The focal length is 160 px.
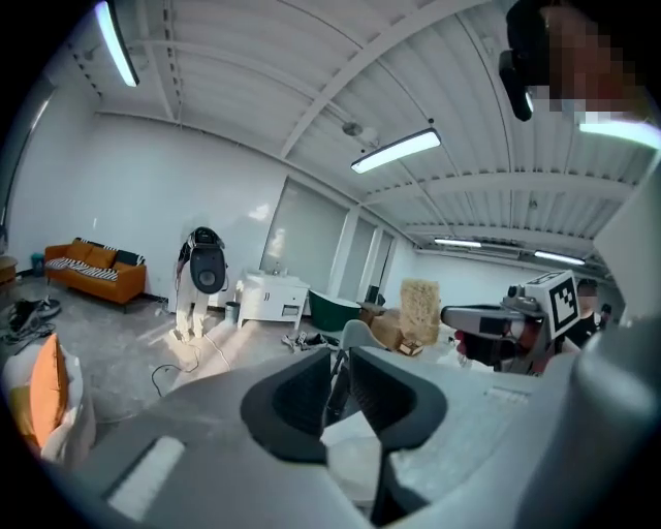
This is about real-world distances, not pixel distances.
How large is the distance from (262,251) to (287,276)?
0.611 m

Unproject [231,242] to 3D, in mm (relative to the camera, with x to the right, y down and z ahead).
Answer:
(-1571, -411, 2108)

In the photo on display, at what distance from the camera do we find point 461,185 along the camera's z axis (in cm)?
158.8

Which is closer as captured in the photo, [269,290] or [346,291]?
[269,290]

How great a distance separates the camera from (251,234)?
225.6cm

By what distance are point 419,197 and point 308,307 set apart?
9.698ft

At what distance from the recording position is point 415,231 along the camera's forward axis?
12.324 feet

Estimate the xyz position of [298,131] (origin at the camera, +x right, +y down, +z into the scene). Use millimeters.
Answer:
(-433, -1658, 1494)

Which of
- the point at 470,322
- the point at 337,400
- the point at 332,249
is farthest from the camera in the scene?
the point at 332,249

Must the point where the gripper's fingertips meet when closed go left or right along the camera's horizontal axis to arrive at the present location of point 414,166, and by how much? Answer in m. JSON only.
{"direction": "right", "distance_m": 1.106}

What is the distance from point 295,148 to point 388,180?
62.86 inches

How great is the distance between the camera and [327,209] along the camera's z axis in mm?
3040

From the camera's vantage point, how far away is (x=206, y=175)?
1687 mm

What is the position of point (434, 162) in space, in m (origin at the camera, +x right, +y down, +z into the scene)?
(1.284, -1.382, 1.587)

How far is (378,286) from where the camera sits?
4.342 meters

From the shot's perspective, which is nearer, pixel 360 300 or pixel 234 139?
pixel 234 139

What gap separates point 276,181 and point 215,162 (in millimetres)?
1003

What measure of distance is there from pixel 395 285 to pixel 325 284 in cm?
223.0

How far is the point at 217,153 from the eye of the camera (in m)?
1.689

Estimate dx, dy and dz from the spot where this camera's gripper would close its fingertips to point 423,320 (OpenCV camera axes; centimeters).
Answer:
(10.9, 1.5, 7.4)

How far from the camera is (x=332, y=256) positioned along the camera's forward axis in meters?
3.314

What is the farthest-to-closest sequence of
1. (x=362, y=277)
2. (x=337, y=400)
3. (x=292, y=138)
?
(x=362, y=277) > (x=292, y=138) > (x=337, y=400)

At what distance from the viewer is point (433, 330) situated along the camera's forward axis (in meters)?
0.178

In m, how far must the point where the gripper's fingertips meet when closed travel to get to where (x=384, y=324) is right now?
2.886

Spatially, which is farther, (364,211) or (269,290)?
(364,211)

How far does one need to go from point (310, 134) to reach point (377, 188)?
61.06 inches

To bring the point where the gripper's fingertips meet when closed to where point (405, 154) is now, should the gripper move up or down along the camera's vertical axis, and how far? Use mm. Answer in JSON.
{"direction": "up", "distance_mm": 1225}
